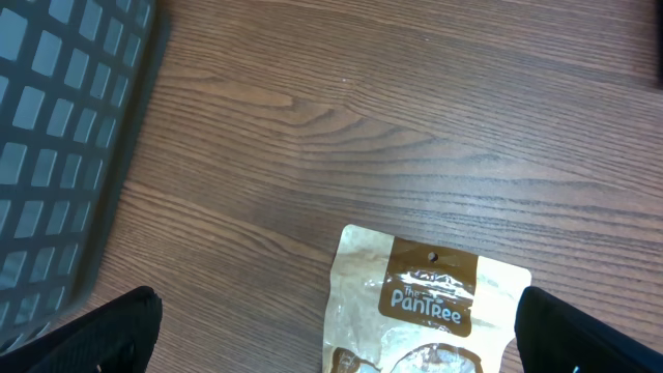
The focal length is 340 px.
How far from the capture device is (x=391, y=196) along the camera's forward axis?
0.958 ft

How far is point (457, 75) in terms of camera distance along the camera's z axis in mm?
292

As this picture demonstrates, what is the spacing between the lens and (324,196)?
300 mm

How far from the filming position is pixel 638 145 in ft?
0.87

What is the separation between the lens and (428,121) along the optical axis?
293 mm

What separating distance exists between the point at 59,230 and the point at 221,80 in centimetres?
18.6

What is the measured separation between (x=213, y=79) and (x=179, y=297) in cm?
21.1

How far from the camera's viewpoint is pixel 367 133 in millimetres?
300

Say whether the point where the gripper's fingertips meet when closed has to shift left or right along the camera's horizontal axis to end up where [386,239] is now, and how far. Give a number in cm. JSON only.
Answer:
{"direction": "right", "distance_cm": 4.7}

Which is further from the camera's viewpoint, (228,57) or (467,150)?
(228,57)

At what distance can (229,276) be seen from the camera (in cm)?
30.6

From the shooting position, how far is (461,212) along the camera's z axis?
0.28 metres

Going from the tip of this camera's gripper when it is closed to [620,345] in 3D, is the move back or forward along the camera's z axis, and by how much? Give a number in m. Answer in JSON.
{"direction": "back", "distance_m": 0.033}

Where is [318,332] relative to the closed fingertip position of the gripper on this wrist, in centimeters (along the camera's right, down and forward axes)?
(-1.2, 9.1, 19.5)

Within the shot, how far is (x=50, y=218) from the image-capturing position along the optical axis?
0.25 m

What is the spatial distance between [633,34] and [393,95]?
7.87 inches

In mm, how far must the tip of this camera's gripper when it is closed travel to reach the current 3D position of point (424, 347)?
198

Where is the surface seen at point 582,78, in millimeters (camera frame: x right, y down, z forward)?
(208, -91, 277)

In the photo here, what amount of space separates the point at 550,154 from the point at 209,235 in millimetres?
305

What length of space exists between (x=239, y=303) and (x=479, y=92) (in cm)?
28.1

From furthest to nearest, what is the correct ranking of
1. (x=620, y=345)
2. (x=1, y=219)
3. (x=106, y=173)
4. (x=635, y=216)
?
(x=106, y=173)
(x=635, y=216)
(x=1, y=219)
(x=620, y=345)

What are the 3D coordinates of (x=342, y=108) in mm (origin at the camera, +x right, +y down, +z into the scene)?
(8, -72, 305)

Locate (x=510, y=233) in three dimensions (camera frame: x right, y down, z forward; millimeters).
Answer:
(145, 38, 274)

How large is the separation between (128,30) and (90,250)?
0.655 ft

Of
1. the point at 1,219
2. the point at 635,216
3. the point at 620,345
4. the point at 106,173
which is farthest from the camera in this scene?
the point at 106,173

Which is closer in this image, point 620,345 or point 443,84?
point 620,345
